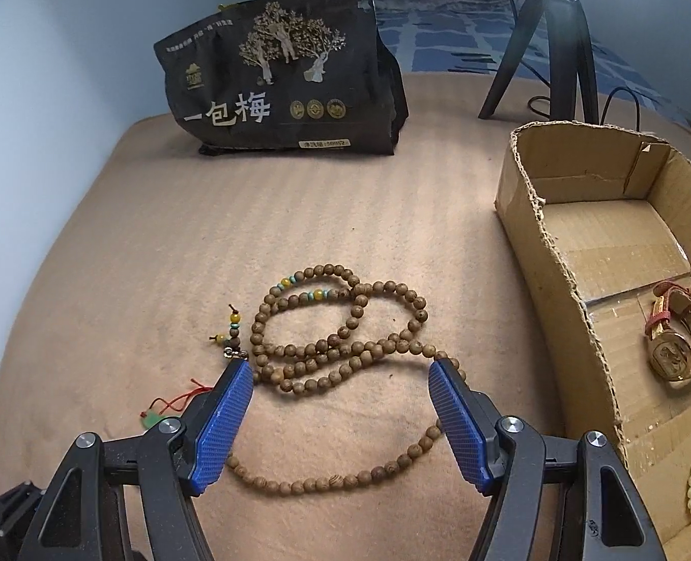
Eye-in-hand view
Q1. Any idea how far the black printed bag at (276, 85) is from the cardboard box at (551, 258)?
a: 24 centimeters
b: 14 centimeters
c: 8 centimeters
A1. a: 24 centimeters

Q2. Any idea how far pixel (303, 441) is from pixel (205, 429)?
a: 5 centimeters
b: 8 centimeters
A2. b: 8 centimeters

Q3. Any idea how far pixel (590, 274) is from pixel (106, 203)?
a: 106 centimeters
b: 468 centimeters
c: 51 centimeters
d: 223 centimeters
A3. c: 51 centimeters

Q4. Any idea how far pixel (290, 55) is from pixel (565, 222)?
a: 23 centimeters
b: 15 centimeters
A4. a: 23 centimeters

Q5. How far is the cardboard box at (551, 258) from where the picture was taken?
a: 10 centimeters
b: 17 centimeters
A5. a: 10 centimeters

